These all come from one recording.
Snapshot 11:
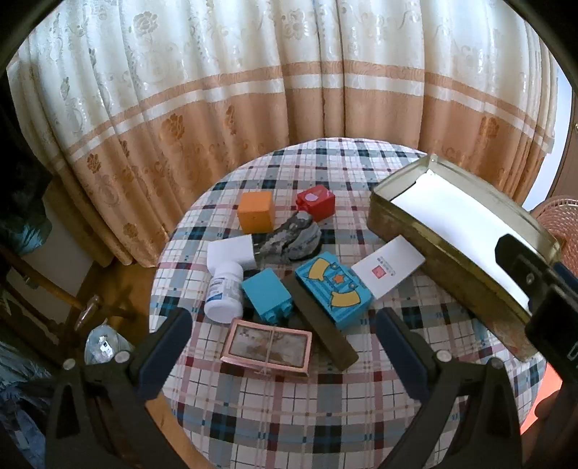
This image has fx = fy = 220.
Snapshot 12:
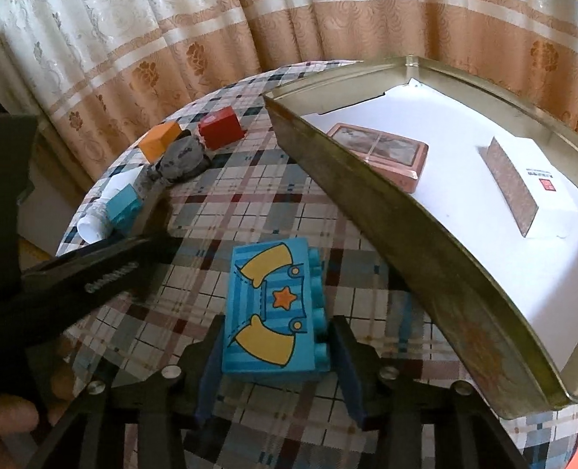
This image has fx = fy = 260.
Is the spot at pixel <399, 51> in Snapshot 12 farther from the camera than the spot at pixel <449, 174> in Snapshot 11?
Yes
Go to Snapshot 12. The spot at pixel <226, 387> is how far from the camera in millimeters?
111
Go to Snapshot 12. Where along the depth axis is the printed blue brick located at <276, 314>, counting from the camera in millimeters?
104
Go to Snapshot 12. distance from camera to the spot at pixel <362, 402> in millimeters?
63
